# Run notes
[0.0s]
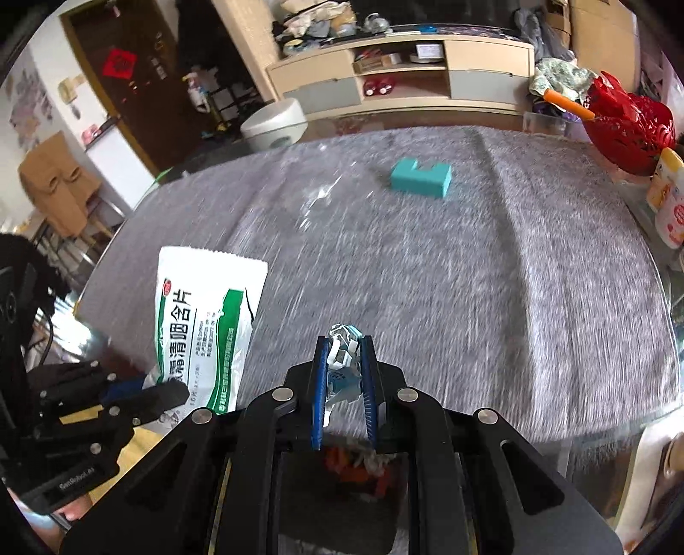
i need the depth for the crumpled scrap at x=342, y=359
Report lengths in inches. Approximately 4.5 inches.
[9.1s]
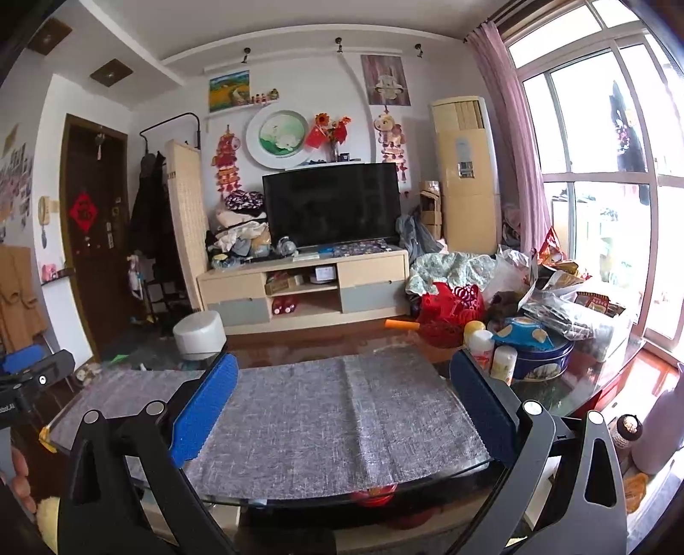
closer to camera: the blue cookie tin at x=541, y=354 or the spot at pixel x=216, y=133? The blue cookie tin at x=541, y=354.
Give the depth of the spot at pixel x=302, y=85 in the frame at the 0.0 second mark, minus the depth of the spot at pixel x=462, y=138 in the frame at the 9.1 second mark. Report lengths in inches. -17.2 inches.
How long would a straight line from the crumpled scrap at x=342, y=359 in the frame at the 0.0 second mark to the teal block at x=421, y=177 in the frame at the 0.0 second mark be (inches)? Approximately 8.2 inches.
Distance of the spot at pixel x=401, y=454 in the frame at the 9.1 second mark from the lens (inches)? Approximately 13.6 inches.
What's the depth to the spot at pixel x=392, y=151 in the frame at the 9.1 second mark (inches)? Approximately 81.7 inches.
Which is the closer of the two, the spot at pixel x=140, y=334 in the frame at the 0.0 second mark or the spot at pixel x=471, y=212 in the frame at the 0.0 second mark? The spot at pixel x=471, y=212 in the frame at the 0.0 second mark.
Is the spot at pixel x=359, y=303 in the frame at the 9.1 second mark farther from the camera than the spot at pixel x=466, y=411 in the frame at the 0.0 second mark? Yes.
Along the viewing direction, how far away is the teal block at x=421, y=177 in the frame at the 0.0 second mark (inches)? Approximately 9.7 inches.
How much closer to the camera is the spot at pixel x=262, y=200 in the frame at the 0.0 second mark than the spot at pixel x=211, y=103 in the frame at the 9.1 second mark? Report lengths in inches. 57.9 inches.
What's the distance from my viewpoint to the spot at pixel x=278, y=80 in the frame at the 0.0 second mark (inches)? Approximately 46.8 inches.
